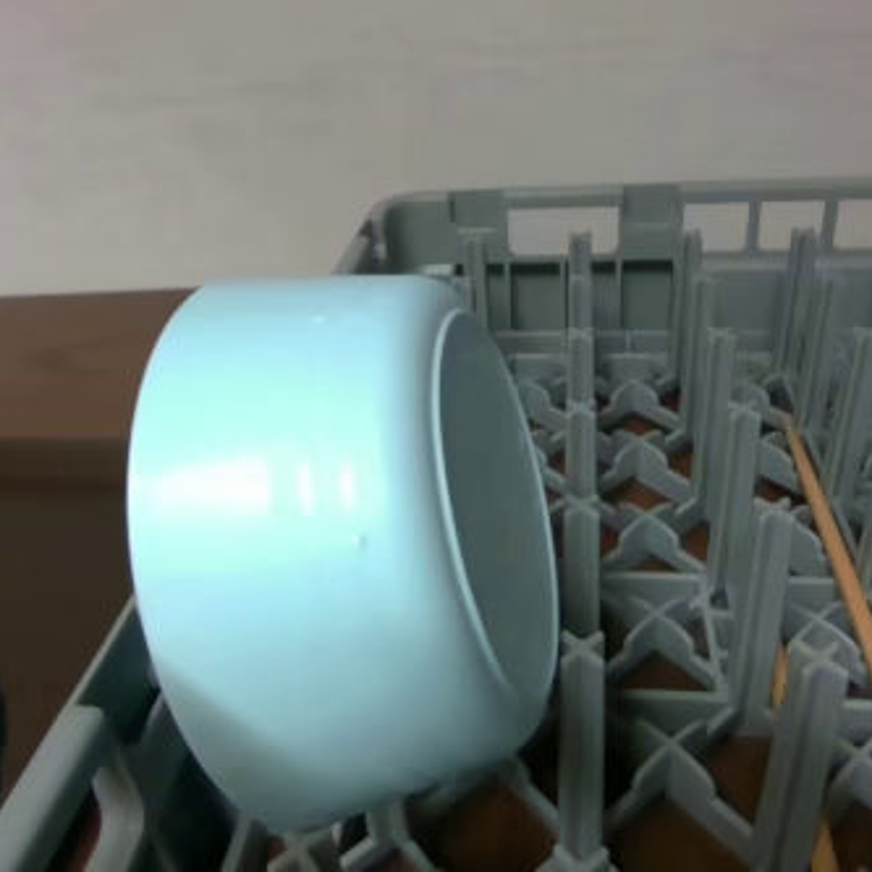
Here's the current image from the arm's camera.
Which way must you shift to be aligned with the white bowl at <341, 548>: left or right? Left.
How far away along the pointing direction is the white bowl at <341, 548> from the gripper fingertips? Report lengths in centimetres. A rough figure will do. About 4 cm.
